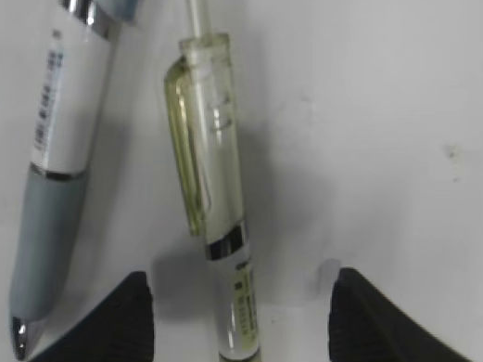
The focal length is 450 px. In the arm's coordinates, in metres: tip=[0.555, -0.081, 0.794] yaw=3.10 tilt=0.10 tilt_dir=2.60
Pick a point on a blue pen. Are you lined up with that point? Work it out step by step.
Blue pen: at (57, 169)
Where the gripper would land: (239, 283)
Gap right in the picture ≈ -0.040 m
Gap up in the picture ≈ 0.036 m
Picture right, in the arm's axes = (cos(yaw), sin(yaw)) = (cos(3.10), sin(3.10)) = (-0.999, 0.042)
Picture up, in the arm's axes = (-sin(yaw), cos(yaw)) = (-0.042, -0.999)
Move = gap right × picture right + gap up × picture up = -0.040 × (-0.999, 0.042) + 0.036 × (-0.042, -0.999) = (0.038, -0.038) m
Goal = tip + move = (0.555, -0.081) + (0.038, -0.038) = (0.593, -0.119) m
Length of the move = √(0.038² + (-0.038)²) = 0.054 m
Lined up (within 0.02 m)? 0.054 ≥ 0.02, so no
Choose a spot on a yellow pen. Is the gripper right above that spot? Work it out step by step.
Yellow pen: at (223, 262)
Where the gripper would land: (239, 283)
Gap right in the picture ≈ -0.005 m
Gap up in the picture ≈ 0.014 m
Picture right, in the arm's axes = (cos(yaw), sin(yaw)) = (cos(3.10), sin(3.10)) = (-0.999, 0.042)
Picture up, in the arm's axes = (-sin(yaw), cos(yaw)) = (-0.042, -0.999)
Move = gap right × picture right + gap up × picture up = -0.005 × (-0.999, 0.042) + 0.014 × (-0.042, -0.999) = (0.004, -0.014) m
Goal = tip + move = (0.555, -0.081) + (0.004, -0.014) = (0.559, -0.095) m
Length of the move = √(0.004² + (-0.014)²) = 0.015 m
Lined up (within 0.02 m)? 0.015 < 0.02, so yes
